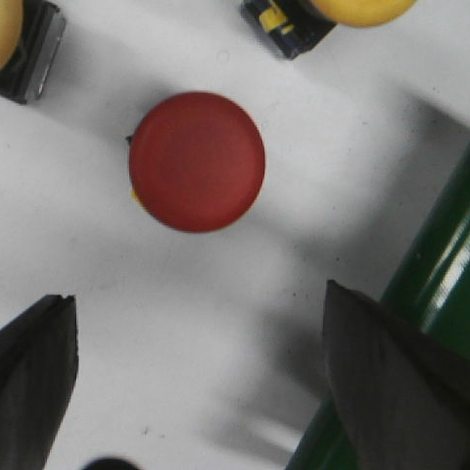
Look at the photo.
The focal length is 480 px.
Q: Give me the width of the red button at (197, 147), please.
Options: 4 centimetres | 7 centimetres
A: 4 centimetres
